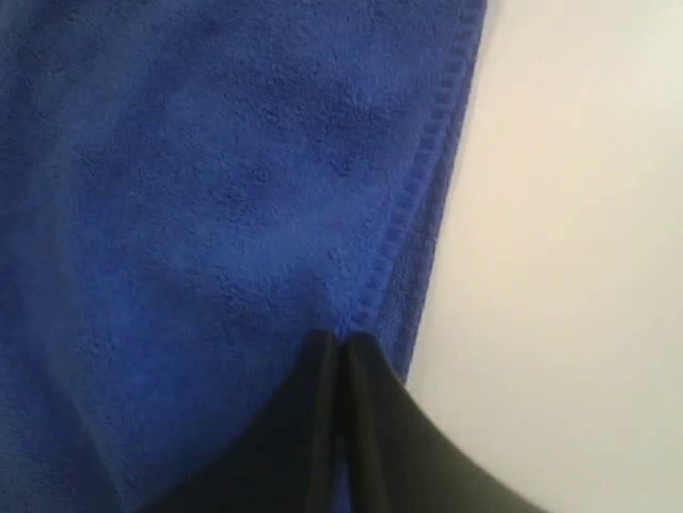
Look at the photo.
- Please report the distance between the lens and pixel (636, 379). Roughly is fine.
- 5 inches.
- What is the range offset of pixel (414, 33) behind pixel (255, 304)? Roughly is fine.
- 1 inch.
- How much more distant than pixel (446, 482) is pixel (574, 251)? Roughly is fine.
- 3 inches.
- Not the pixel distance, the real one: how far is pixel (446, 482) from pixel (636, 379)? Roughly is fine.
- 4 inches.
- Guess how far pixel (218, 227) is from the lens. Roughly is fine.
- 6 inches.
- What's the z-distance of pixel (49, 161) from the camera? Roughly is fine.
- 6 inches.
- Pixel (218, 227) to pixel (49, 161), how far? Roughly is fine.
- 2 inches.
